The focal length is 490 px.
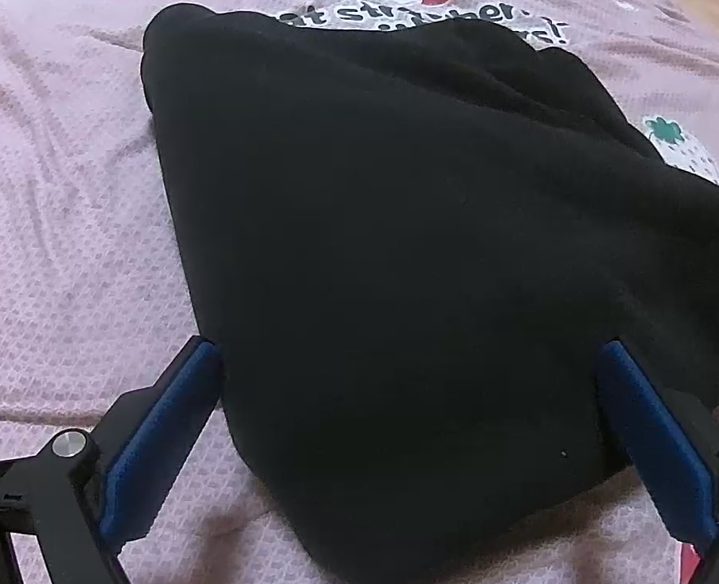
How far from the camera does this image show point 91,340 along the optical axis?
16.0cm

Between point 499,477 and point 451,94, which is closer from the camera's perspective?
point 499,477

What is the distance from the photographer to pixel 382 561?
4.30 inches

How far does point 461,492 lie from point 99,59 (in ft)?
0.931

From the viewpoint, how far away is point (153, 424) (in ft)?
0.279

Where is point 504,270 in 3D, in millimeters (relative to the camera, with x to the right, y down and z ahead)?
(39, -5, 129)

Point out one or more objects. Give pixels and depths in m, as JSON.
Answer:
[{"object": "black cloth", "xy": [407, 262], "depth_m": 0.131}, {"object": "bed", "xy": [9, 150], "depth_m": 0.193}]

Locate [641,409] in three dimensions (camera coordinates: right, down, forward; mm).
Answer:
(57, 26, 88)

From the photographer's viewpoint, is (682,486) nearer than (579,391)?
Yes

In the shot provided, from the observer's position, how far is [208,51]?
0.601 feet

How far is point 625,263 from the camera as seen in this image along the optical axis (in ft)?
0.444

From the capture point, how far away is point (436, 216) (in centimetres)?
13.7

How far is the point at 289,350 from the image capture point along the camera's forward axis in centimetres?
12.9

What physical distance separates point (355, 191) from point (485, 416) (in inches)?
2.90

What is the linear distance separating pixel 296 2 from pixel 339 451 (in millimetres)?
303

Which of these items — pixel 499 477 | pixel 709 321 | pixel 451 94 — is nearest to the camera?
pixel 499 477

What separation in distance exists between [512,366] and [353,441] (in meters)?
0.044

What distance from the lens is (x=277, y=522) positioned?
0.139 metres
